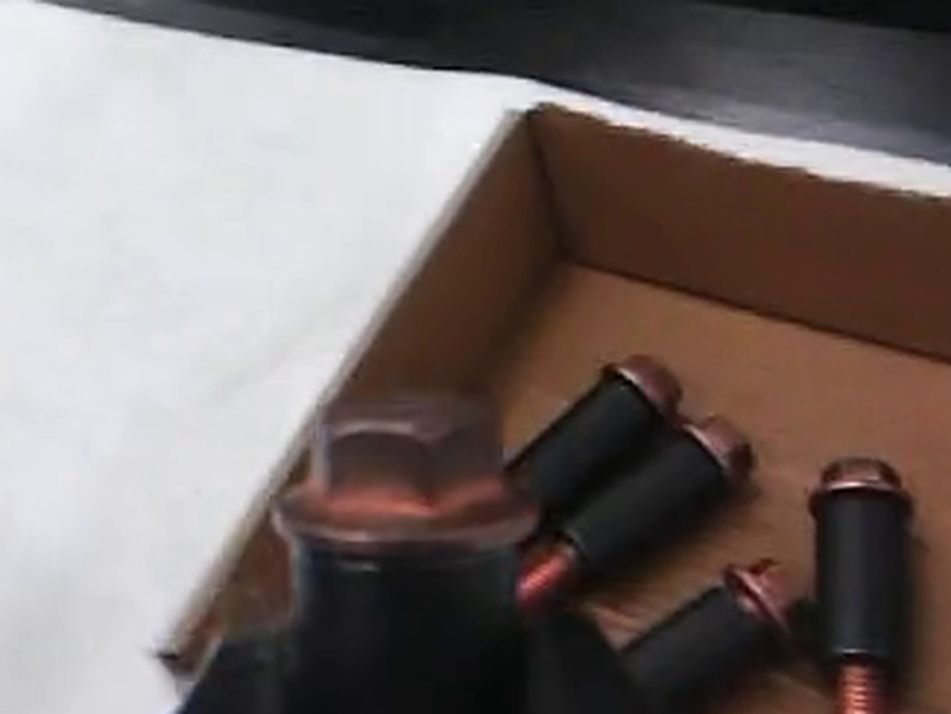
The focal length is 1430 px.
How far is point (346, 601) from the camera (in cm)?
10.6
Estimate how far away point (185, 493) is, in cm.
31.7
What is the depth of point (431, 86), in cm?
37.7
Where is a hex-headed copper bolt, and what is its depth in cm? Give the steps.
Location: (864, 504)
Opposite edges: (820, 651), (908, 651)
Span in pixels = 908 - 820 = 88 px
Physical span ≈ 1.6 cm
Depth = focal length · physical span / span in pixels = 1430 · 1.6 / 88 = 26.0 cm
